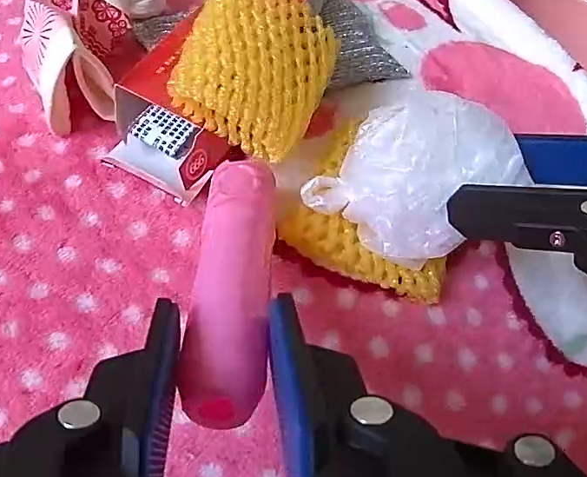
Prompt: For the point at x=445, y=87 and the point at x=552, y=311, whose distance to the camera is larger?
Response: The point at x=445, y=87.

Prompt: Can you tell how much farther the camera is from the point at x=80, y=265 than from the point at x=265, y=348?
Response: About 2.3 in.

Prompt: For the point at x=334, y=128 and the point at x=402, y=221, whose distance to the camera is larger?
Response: The point at x=334, y=128.

